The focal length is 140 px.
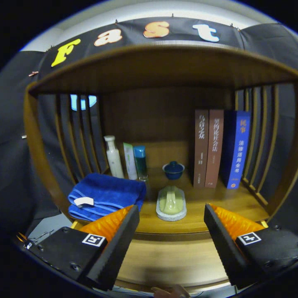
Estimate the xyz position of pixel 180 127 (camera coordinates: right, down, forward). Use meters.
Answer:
(0.116, -0.092, 0.489)

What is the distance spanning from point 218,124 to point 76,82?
1.192 feet

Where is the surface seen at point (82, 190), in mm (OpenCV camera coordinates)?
(-177, 118, 304)

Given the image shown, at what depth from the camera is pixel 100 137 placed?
0.524 m

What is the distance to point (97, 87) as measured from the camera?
1.119 feet

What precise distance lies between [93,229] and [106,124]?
0.512m

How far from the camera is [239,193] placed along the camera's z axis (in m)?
0.309

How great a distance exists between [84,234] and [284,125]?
92.4 centimetres

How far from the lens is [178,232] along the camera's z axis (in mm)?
231

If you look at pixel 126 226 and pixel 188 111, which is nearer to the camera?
pixel 126 226

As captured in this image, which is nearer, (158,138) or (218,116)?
(218,116)

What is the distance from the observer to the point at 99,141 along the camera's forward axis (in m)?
0.524

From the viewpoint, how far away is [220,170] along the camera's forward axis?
41.6 cm

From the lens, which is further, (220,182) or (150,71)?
(220,182)

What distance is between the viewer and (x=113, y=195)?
0.305 metres

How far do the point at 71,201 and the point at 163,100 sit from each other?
471mm

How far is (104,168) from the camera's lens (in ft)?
1.773
